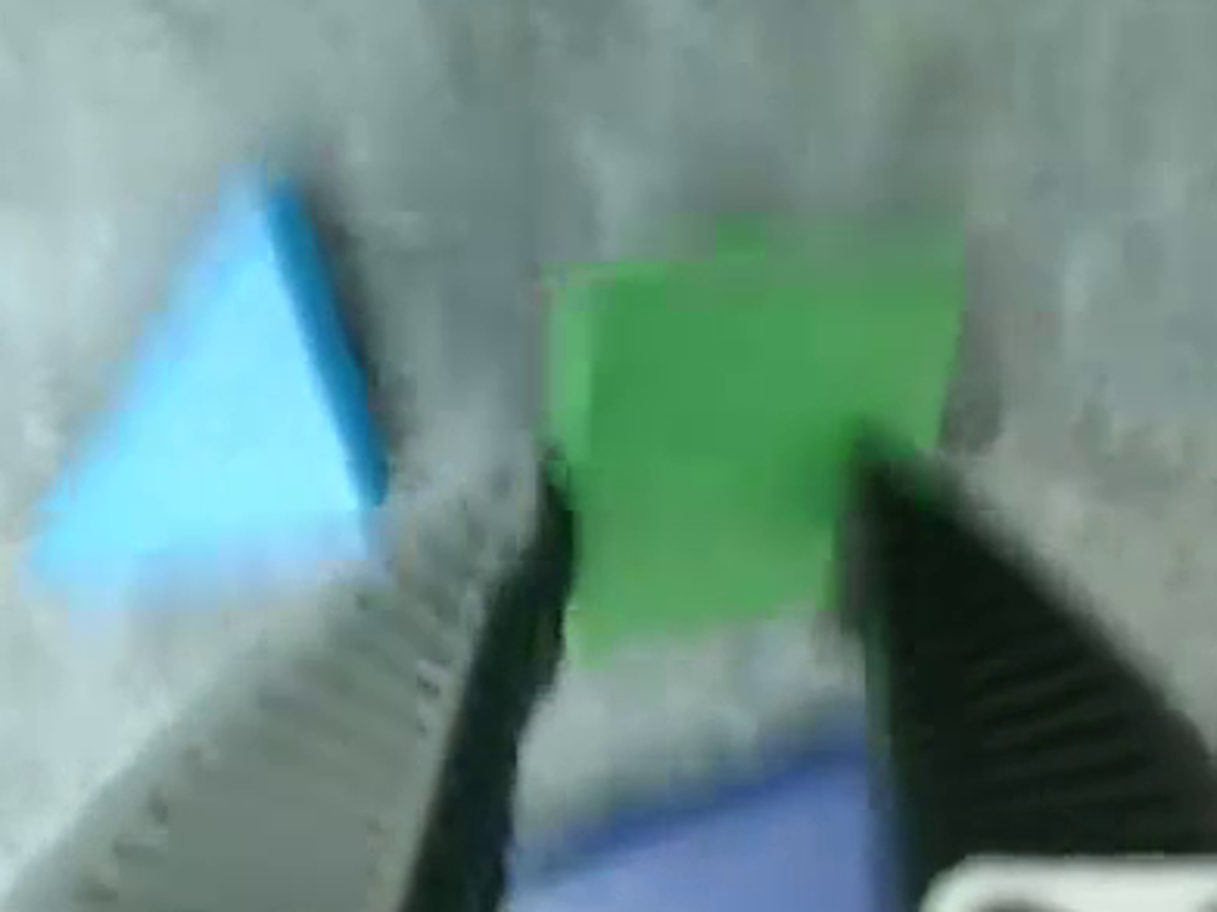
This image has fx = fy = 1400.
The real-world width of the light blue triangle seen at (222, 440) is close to 2.5 cm.
